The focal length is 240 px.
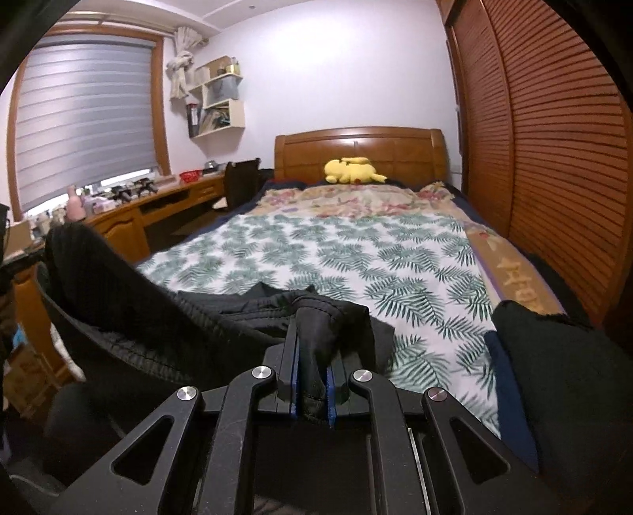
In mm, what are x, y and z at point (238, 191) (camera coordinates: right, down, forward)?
(-495, -501, 1611)

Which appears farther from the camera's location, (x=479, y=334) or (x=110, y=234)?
(x=110, y=234)

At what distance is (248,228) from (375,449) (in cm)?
114.1

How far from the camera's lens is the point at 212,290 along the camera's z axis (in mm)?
638

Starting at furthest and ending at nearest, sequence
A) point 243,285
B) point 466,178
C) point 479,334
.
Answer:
point 466,178 > point 243,285 > point 479,334

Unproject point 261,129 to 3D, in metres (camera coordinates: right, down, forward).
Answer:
(-0.453, -1.270, 2.042)

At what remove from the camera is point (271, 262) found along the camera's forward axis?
771mm

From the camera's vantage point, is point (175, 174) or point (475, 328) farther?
point (175, 174)

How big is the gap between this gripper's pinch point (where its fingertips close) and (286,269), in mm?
589

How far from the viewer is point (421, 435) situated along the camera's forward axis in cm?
5.4

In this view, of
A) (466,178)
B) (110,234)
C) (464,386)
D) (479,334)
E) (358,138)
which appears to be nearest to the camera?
(464,386)

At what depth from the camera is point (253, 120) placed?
2.02 m

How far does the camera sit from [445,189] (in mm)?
1437

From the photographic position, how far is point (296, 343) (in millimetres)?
95

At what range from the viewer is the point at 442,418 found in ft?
0.16

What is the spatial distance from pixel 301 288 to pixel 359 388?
54.4cm

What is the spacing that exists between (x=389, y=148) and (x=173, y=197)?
1.72 m

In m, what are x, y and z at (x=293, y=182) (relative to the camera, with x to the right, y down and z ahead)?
(-0.128, -0.643, 1.881)

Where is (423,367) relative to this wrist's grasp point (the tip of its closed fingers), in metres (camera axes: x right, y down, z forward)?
(0.177, 0.126, 0.196)

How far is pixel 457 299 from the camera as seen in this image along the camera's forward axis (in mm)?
471

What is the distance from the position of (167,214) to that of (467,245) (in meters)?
1.73

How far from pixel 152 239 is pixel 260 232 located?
94.9 cm

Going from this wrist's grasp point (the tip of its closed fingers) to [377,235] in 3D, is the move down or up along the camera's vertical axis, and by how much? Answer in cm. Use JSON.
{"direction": "up", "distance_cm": 13.7}

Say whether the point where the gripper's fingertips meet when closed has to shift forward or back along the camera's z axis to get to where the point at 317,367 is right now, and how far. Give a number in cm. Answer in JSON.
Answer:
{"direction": "back", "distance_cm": 4.1}

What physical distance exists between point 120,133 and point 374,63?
2.19 metres

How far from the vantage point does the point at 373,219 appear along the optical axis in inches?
42.96
